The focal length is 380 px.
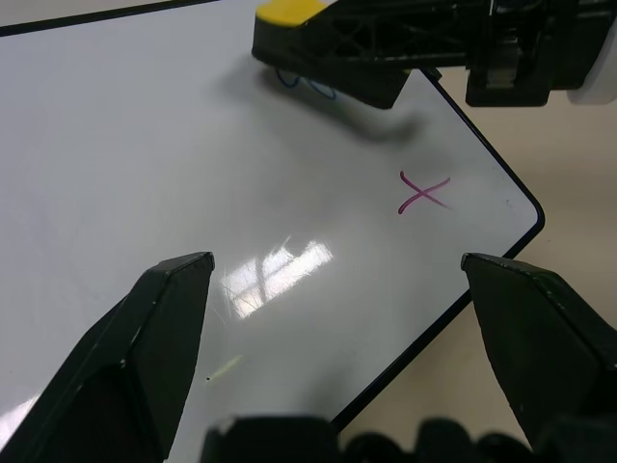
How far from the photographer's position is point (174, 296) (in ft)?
0.243

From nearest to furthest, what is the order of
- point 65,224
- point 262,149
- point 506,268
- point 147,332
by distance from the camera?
point 147,332
point 506,268
point 65,224
point 262,149

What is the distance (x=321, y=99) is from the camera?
188 millimetres

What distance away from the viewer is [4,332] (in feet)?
0.349

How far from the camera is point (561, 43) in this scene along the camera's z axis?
0.119 m

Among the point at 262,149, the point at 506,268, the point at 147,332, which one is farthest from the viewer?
the point at 262,149

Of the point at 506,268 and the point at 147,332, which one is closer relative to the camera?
the point at 147,332

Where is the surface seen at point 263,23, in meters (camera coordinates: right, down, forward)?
(-0.018, -0.085, 0.151)

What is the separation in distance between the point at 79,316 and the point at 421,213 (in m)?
0.143

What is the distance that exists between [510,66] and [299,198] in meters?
0.091

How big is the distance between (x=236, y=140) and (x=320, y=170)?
0.039 metres

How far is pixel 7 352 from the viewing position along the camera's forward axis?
0.105 meters

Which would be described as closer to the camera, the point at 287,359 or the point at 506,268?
the point at 506,268

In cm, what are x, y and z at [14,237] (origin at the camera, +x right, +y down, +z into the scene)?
(-9.3, 0.1, 11.8)

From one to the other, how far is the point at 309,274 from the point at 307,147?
0.062 m

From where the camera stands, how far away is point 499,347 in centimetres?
8.6

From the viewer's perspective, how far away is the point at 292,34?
0.481 feet

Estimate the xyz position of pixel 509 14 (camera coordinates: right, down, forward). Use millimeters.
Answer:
(64, -70, 119)

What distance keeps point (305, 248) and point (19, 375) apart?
0.322 ft

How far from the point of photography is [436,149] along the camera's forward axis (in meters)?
0.198

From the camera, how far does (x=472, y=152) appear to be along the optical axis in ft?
0.673

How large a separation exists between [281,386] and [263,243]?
0.172ft

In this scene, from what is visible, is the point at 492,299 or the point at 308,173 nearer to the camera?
the point at 492,299
